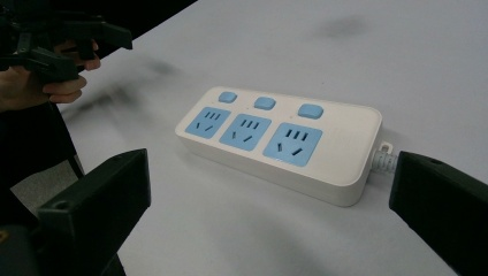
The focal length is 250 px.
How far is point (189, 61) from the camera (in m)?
0.393
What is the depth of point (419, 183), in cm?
7.9
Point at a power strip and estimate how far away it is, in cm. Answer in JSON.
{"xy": [298, 140], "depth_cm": 17.9}
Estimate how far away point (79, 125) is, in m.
0.368
